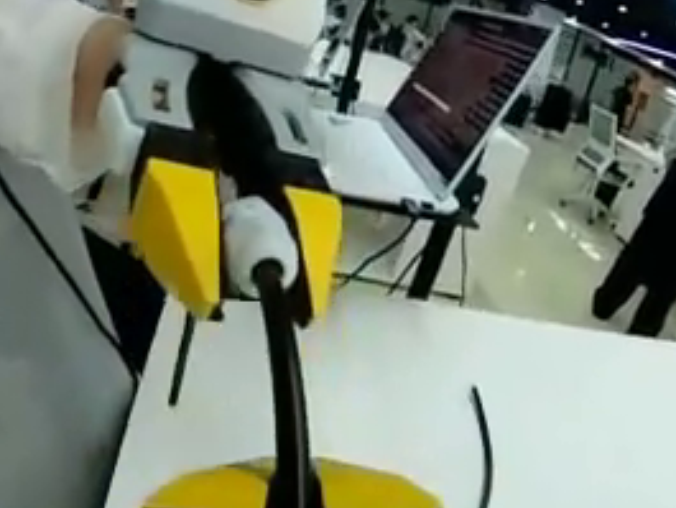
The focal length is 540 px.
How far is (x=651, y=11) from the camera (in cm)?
475.8

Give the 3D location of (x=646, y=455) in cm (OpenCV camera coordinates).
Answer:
(36.8, 24.2, 53.0)

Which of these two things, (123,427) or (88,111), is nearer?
(88,111)

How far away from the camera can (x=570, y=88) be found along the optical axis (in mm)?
5233

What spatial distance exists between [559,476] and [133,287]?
64.1 cm

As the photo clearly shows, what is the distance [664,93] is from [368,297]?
18.007 ft

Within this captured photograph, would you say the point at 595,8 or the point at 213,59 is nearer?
the point at 213,59

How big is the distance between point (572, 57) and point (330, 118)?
211.00 inches

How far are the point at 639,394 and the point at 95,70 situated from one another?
2.417 feet

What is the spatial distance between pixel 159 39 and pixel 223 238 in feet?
0.366

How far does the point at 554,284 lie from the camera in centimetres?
294.8

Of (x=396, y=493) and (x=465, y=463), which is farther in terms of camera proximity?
(x=465, y=463)

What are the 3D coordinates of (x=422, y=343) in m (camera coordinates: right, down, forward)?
(0.100, 0.106, 0.629)

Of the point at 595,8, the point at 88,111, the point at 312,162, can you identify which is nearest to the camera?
the point at 312,162

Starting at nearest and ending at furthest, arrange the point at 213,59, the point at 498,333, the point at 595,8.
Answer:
the point at 213,59, the point at 498,333, the point at 595,8

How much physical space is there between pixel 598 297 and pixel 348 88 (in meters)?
2.012

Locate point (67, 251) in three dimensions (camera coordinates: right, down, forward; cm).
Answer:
(-19.8, 0.0, 36.0)

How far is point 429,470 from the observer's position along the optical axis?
44.9cm

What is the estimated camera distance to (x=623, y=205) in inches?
159.32

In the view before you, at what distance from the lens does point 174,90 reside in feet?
0.608

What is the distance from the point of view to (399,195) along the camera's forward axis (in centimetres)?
61.5

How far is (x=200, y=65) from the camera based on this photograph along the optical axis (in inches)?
8.26

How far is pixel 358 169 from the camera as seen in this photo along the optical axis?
0.662m
